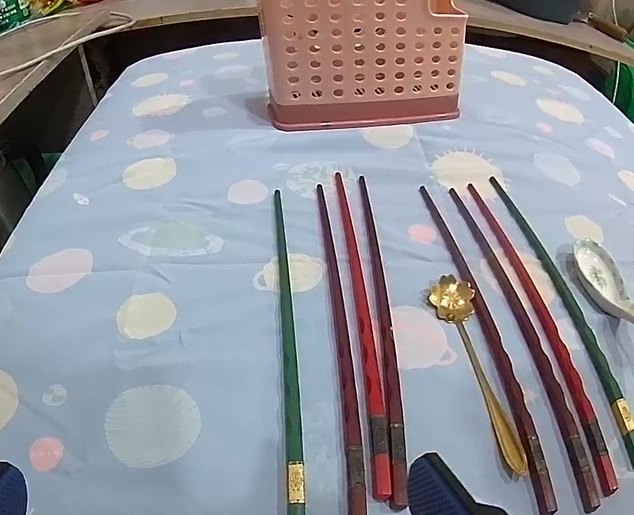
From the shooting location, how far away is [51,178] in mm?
362

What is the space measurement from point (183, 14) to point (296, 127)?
0.398 metres

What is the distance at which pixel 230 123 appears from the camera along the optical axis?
419mm

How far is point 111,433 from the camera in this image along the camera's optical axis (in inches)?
7.71

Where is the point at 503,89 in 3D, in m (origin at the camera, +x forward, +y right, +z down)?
(0.505, 0.230, -0.204)

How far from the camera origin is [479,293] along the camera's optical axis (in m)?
0.266

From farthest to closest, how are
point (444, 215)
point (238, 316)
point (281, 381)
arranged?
point (444, 215) → point (238, 316) → point (281, 381)

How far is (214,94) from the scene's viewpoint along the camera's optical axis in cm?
47.2

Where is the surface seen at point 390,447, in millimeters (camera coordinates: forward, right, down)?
(196, 36, 83)

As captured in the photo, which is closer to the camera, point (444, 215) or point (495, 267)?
point (495, 267)

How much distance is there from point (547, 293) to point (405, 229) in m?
0.104

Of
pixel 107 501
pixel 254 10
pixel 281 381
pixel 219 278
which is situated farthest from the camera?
pixel 254 10

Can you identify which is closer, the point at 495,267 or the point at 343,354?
the point at 343,354

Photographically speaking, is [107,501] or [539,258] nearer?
[107,501]

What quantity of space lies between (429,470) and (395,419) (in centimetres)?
10.6

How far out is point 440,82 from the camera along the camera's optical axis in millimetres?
408

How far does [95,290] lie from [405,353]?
0.188 meters

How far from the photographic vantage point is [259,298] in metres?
0.262

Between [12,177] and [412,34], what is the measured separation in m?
0.539

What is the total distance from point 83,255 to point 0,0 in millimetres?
702

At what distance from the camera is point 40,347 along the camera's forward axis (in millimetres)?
230

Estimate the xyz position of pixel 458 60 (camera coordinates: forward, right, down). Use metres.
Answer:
(0.398, 0.139, -0.185)

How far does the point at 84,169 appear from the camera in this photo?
1.206 feet
